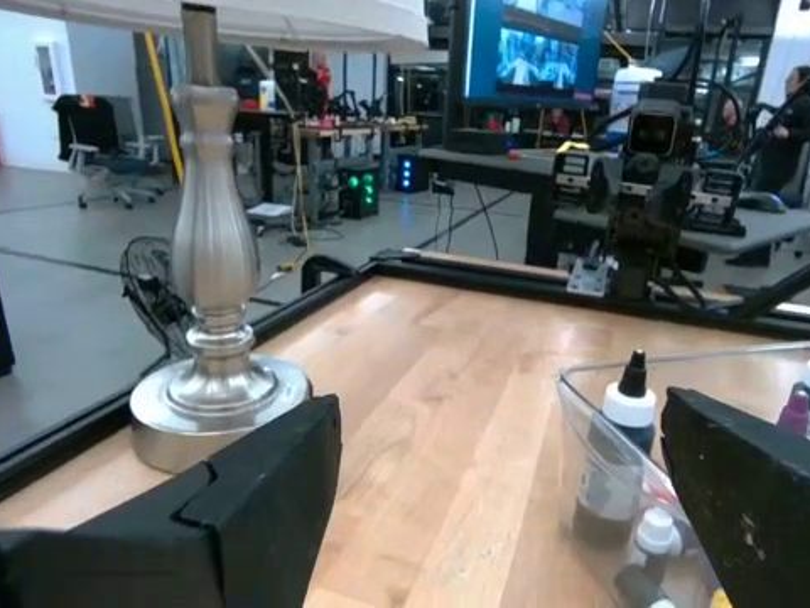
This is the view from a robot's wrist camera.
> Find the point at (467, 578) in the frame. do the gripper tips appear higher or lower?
Higher.
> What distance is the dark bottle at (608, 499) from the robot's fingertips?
0.210 m.
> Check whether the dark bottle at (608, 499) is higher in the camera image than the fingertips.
No.
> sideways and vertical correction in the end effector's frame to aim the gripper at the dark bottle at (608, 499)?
Right 0.075 m / down 0.137 m.
